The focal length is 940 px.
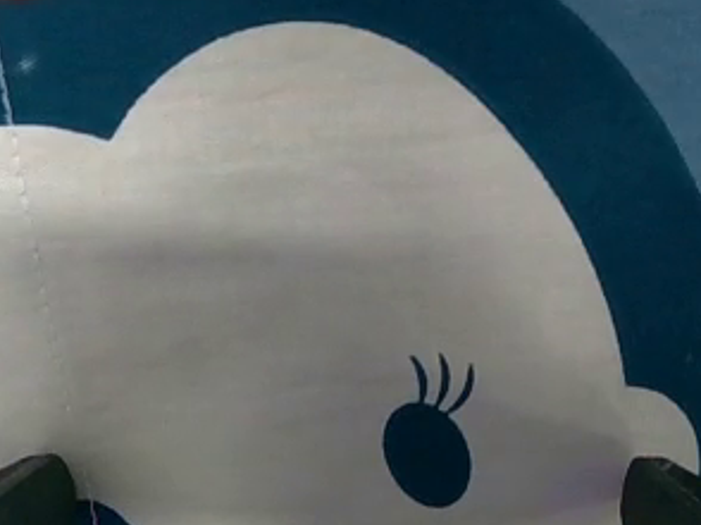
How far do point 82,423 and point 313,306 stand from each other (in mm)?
39

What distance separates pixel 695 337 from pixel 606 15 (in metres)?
0.049

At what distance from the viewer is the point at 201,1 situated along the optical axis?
0.124 metres

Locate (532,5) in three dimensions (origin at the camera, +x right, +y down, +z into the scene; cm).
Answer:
(2.4, -3.3, 12.5)

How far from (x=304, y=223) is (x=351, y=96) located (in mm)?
18

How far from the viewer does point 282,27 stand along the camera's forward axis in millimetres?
125

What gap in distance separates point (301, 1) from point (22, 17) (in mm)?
36

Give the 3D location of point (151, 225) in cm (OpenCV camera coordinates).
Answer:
(-2.8, -0.5, 13.2)

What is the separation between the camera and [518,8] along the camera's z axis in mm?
125

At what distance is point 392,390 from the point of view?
13.9cm

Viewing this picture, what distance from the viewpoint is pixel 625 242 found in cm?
13.3

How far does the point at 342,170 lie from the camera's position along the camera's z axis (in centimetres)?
13.0

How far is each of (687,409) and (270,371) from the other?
64mm

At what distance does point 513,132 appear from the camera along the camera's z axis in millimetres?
129

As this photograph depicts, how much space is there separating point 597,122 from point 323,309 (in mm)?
46

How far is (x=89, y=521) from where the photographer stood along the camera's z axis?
0.475 ft

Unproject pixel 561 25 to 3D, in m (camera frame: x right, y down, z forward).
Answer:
(0.028, -0.031, 0.125)

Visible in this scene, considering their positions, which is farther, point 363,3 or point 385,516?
point 385,516

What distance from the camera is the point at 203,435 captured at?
14.1cm
